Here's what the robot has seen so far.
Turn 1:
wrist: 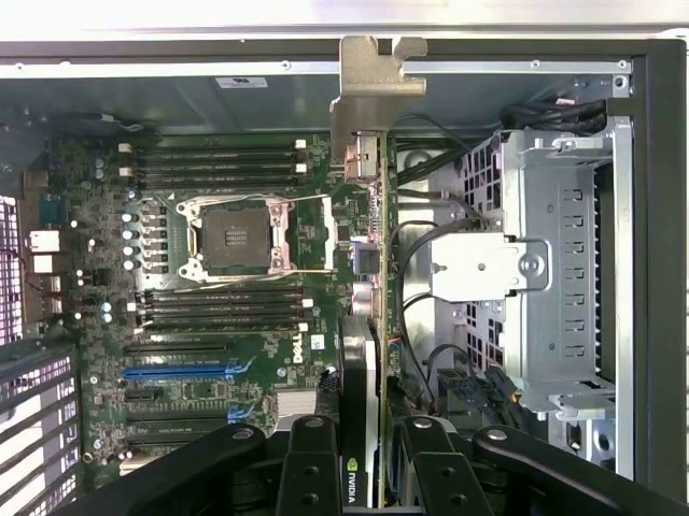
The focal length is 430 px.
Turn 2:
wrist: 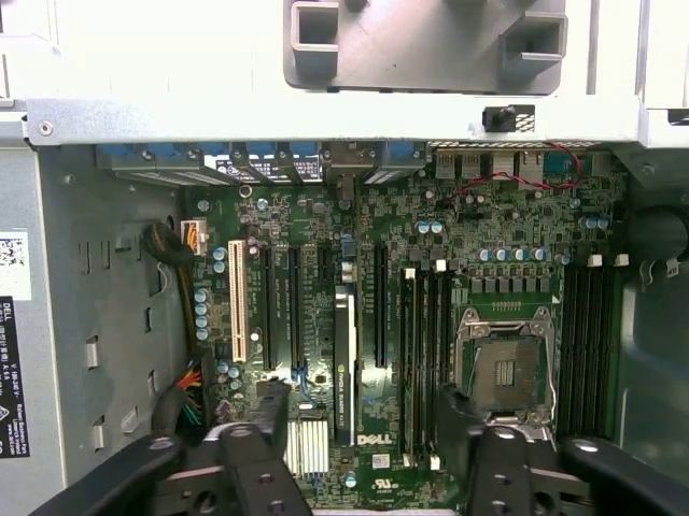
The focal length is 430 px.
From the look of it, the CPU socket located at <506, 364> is 321 mm from the camera.
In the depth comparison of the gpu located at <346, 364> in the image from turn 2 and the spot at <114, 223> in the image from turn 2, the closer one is the spot at <114, 223> in the image from turn 2.
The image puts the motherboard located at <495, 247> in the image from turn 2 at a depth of 313 mm.
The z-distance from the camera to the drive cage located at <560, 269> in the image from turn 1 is 307 mm.
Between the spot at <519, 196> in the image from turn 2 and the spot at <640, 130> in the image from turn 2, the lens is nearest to the spot at <640, 130> in the image from turn 2.
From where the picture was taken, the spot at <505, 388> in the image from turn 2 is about 323 mm away.
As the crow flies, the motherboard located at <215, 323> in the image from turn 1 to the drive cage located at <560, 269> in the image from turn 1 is 283 mm.
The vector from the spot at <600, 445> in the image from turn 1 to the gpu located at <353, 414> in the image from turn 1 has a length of 231 mm.
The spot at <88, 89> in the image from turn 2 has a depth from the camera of 307 mm.
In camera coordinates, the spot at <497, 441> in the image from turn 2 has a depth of 98 mm.
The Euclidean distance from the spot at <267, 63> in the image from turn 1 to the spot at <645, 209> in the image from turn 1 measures 226 mm.
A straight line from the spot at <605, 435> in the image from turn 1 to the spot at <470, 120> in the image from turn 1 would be 253 mm long.
